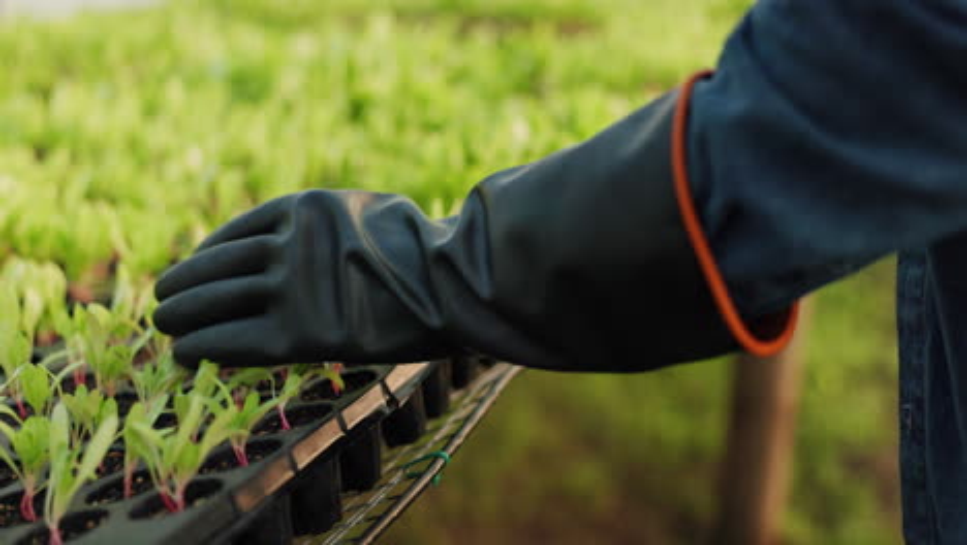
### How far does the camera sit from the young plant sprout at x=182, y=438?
about 0.780 metres

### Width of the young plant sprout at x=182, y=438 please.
about 0.048 metres

